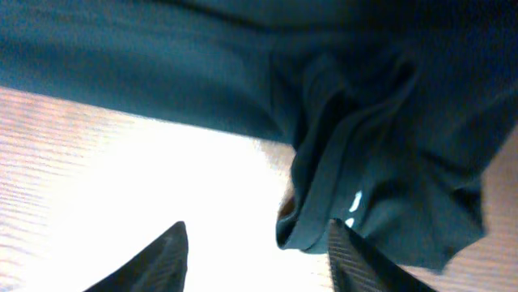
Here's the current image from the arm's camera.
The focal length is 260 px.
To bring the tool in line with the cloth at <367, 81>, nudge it right.
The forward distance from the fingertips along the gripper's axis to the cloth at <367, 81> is 9.7 cm.
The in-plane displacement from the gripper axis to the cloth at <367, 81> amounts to 7.0 cm right and 3.8 cm up.
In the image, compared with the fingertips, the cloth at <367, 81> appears higher.
